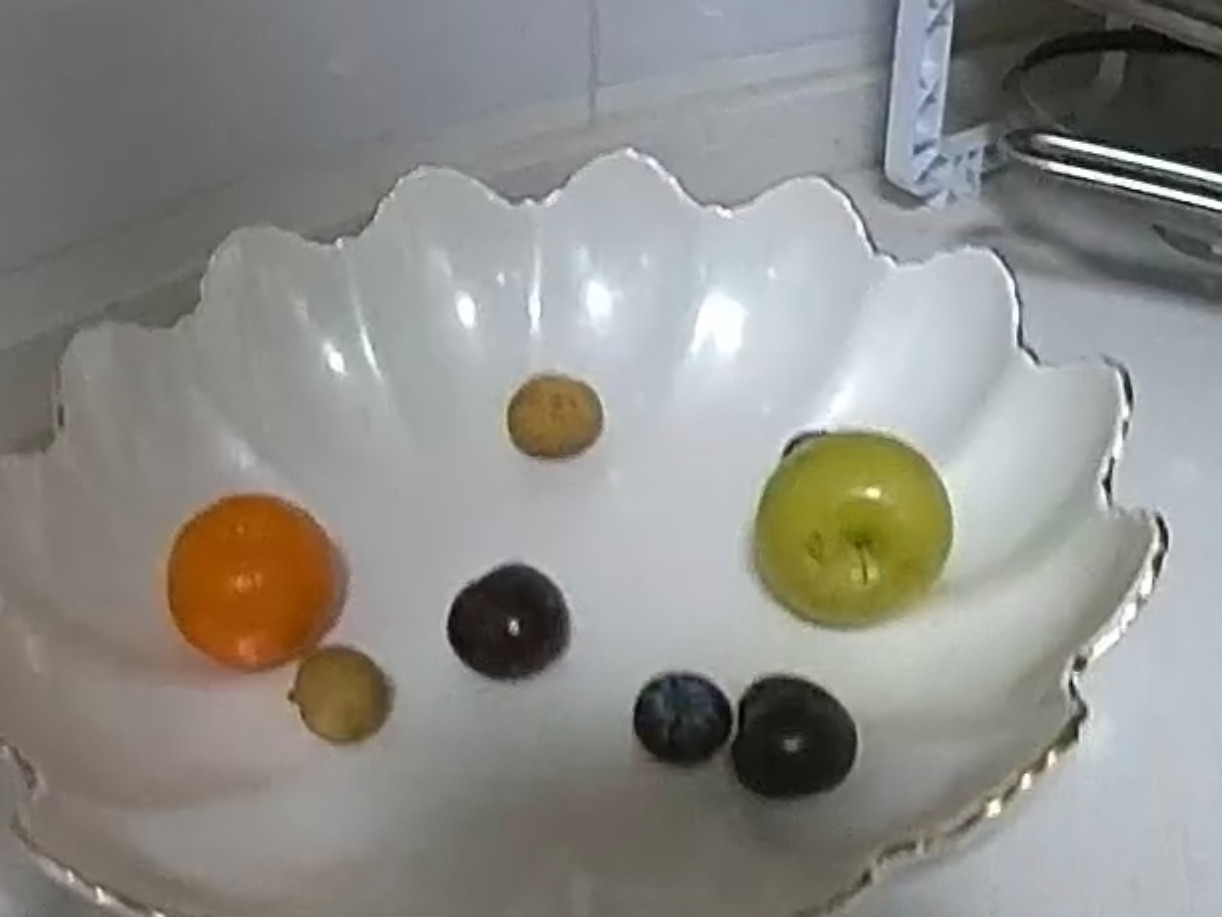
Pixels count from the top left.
> Suppose a toy car drives from the green fruit near x=856, y=527 straight to the photo's right side. Does it have to cross the middle of the photo?
a) no b) yes
a) no
> For the shortest reach from an image edge to the green fruit near x=856, y=527, should the arm enter from the right or left edge?
a) left b) right
b) right
> Using clock directions with 12 straight ahead, is the white scalloped bowl near x=44, y=523 nearer 9 o'clock or 3 o'clock for someone behind the camera facing the same way?
a) 9 o'clock b) 3 o'clock
a) 9 o'clock
> Facing the same way as the lens, would the white scalloped bowl near x=44, y=523 be off to your left or right?
a) right b) left
b) left
